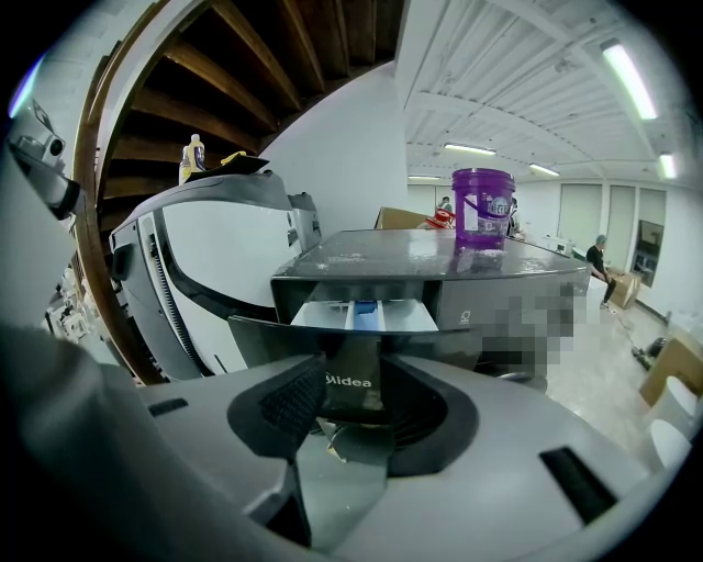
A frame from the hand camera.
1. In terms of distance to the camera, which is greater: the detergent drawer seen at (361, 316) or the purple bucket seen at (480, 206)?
purple bucket
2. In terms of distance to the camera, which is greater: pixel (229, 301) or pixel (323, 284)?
pixel (229, 301)
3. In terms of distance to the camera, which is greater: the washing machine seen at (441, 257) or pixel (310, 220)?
pixel (310, 220)
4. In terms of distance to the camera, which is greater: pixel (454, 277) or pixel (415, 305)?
pixel (415, 305)
